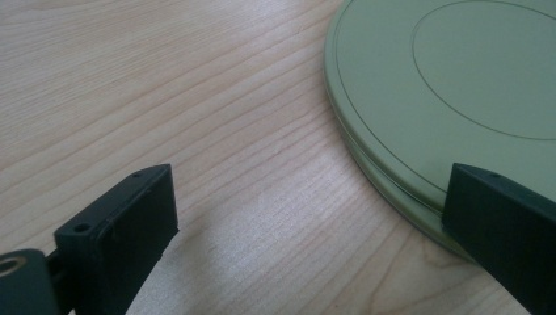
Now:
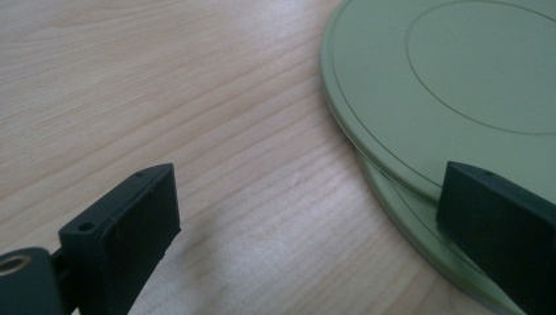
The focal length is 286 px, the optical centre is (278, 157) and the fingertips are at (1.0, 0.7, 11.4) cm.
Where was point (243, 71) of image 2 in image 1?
[226, 49]
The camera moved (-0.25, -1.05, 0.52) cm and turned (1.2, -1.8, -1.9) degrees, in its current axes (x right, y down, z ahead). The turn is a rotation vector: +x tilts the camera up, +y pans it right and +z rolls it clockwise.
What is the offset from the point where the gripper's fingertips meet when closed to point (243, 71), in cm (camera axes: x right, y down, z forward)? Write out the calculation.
Same point in image 1: (226, 49)
Lens distortion: small
With the camera's turn undone = (226, 49) rotated by (-1.2, 1.8, 1.9) degrees = (239, 55)
Shift in y = 55 − 71 = -16 px
Pixels from centre = 55 − 157 = -102 px
Depth = (focal length × move down − pixels from centre × move ahead) / shift = (286 × (-1.05) − (-102) × 0.52) / (-16) = (-300.3 − (-53.04)) / (-16) = -247.26 / (-16) = 15.5 cm
Right of the camera = (x − centre x) × depth / focal length = (243 − 278) × 15.5 / 286 = -1.9 cm
Down from the camera = (y − centre y) × depth / focal length = (71 − 157) × 15.5 / 286 = -4.7 cm
From the fingertips = (right, down, depth) − fingertips = (-1.9, -4.7, 15.5) − (1.0, 0.7, 11.4) = (-2.9, -5.4, 4.1) cm
Is that point where the fingertips would close? no
